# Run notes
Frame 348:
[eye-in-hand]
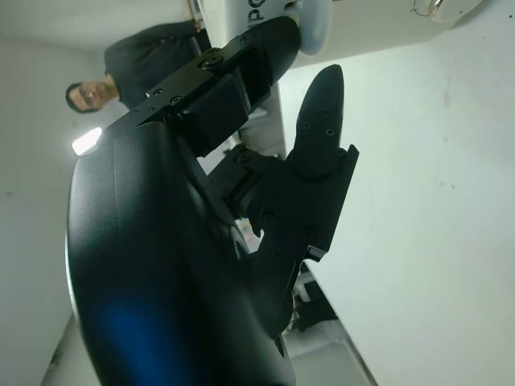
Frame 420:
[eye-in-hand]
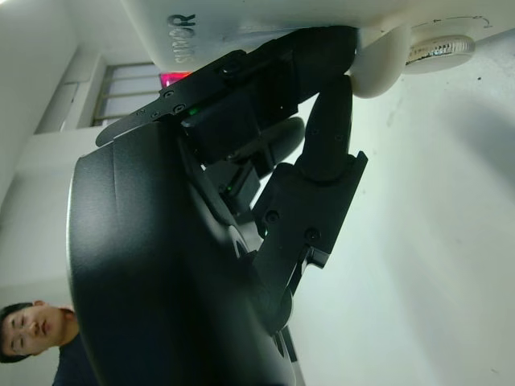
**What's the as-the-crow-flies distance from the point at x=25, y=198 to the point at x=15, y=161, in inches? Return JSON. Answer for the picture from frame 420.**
{"answer_in": 20.4}

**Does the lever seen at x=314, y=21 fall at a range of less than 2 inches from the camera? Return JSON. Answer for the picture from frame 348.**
{"answer": false}

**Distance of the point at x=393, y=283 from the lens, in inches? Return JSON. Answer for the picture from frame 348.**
{"answer_in": 12.9}

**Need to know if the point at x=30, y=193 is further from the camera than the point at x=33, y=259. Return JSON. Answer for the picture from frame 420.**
{"answer": true}

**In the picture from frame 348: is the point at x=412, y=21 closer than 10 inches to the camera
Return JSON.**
{"answer": true}

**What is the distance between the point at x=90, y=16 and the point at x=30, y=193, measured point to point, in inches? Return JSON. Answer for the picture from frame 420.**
{"answer_in": 87.7}

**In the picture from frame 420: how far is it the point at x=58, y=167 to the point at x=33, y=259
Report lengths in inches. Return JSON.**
{"answer_in": 33.8}

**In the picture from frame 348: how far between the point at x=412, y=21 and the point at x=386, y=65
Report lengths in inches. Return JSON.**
{"answer_in": 4.4}

